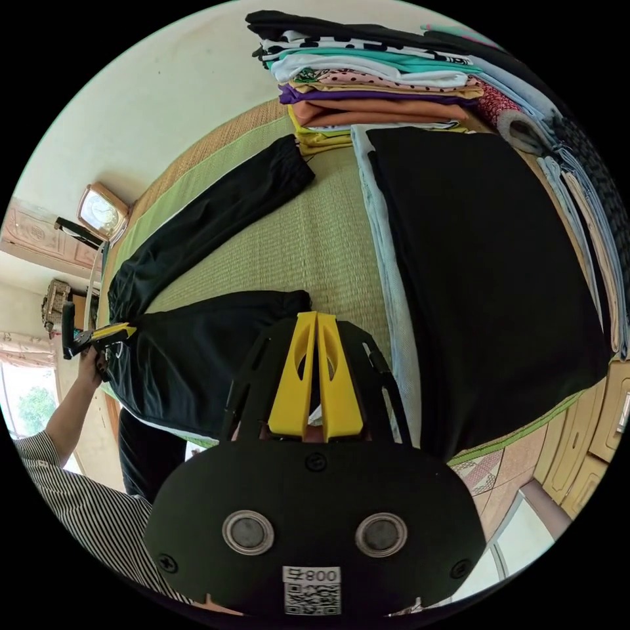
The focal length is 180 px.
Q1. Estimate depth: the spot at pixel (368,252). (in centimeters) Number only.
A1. 19.0

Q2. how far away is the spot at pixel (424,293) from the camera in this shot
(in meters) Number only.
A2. 0.114

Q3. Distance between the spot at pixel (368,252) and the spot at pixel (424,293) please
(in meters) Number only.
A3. 0.096

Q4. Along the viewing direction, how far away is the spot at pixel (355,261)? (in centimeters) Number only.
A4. 19.2

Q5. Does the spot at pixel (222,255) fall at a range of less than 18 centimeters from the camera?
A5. no

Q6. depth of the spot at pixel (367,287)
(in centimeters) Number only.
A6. 18.5

